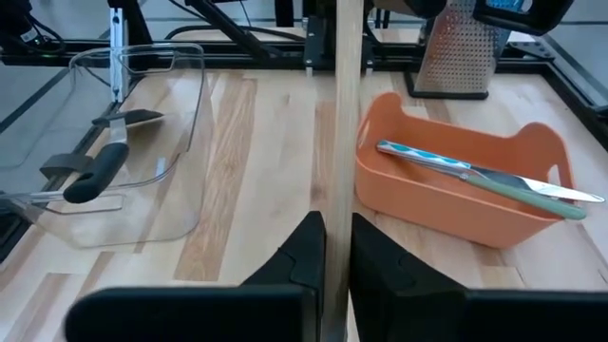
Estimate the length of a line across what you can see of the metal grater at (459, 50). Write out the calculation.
Real span ≈ 11.1 cm
Edges: (426, 43), (497, 59)
Span in pixels = √((497 - 426)² + (59 - 43)²) = 73 px
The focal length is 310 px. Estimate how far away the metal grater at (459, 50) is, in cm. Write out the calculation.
Distance from the camera = focal length × real span / span in pixels = 310 × 11.1 / 73 = 47.1 cm
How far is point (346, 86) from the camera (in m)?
0.088
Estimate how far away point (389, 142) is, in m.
0.410
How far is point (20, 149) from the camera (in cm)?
43.4
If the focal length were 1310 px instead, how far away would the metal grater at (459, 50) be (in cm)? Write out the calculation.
Distance from the camera = focal length × real span / span in pixels = 1310 × 11.1 / 73 = 199.2 cm
